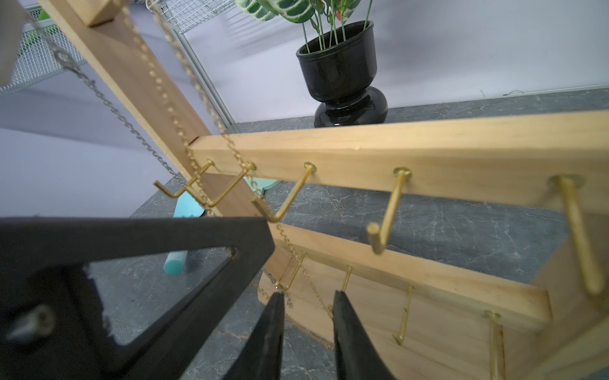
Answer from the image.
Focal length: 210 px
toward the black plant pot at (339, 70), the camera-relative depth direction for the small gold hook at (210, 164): farther
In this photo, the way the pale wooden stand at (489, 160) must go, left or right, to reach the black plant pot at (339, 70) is left.
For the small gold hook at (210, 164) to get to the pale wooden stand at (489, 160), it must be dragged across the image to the right.
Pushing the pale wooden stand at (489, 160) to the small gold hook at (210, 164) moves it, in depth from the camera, farther
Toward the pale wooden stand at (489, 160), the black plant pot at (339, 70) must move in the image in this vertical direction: down.
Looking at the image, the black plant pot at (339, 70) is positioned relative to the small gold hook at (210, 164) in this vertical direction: up.
